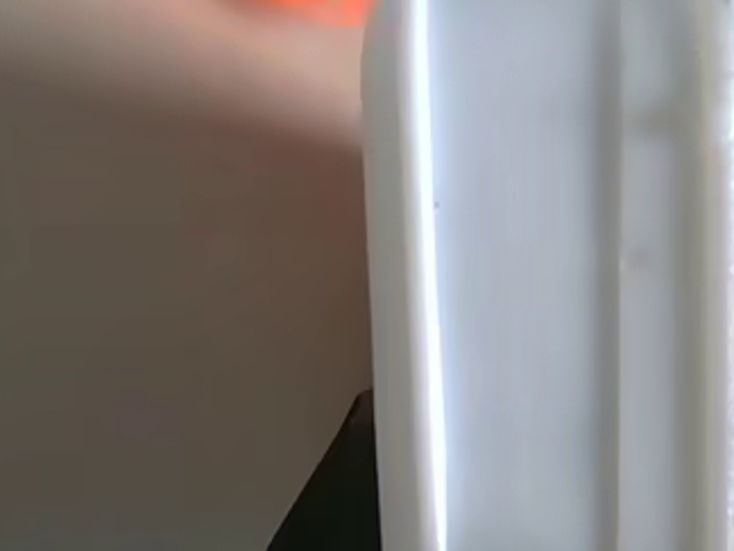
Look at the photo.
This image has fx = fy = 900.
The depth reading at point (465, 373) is 6.7 centimetres.
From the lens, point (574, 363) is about 6.6 centimetres away.
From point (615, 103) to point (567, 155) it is 0.5 centimetres.
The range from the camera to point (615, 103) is 6.5 centimetres.
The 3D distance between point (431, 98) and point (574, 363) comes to 2.2 centimetres.
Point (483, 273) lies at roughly 6.7 centimetres from the camera.
